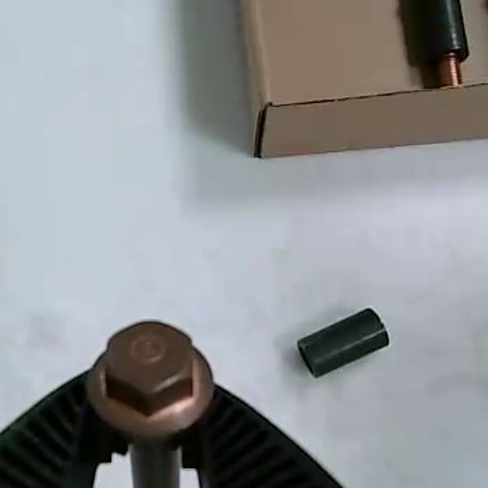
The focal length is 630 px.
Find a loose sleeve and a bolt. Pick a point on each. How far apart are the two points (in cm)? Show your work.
Loose sleeve: at (343, 344), depth ≈ 26.2 cm
Bolt: at (150, 421), depth ≈ 11.1 cm
Difference across the image ≈ 7.2 cm
Depth difference = 26.2 − 11.1 = 15.1 cm
Straight-line distance = √(difference across the image² + depth difference²) = √(7.2² + 15.1²) = 16.7 cm
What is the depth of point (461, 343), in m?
0.273
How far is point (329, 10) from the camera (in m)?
0.311
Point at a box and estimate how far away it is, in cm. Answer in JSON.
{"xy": [432, 114], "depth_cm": 26.4}
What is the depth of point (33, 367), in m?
0.286
